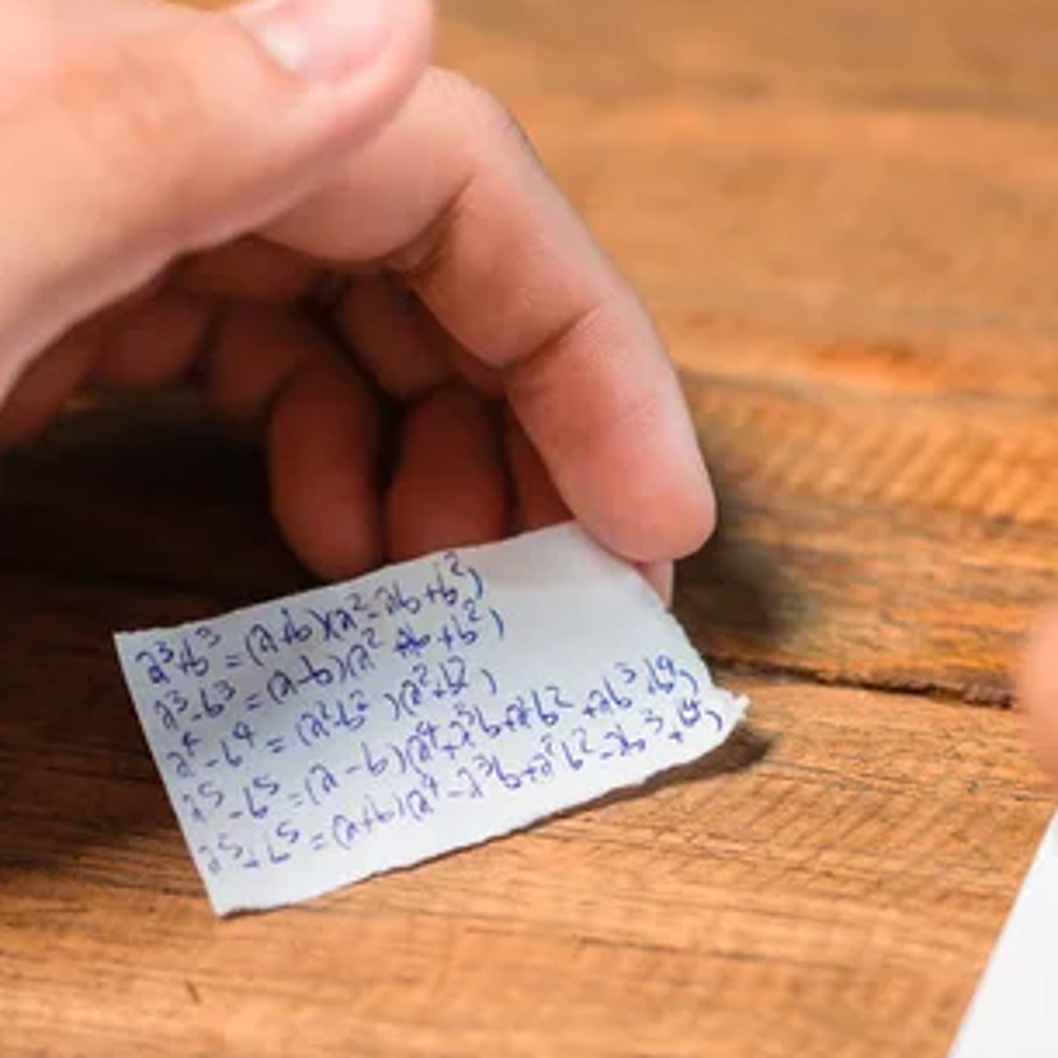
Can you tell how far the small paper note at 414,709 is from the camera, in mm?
The small paper note at 414,709 sits about 362 millimetres away.
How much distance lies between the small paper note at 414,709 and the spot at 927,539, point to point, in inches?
Roughly 2.4 inches.
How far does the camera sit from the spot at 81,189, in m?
The spot at 81,189 sits about 0.315 metres away.
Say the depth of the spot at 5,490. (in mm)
The spot at 5,490 sits about 394 millimetres away.
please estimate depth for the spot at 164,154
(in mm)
I'd estimate 318 millimetres.
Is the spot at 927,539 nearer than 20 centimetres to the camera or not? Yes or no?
no
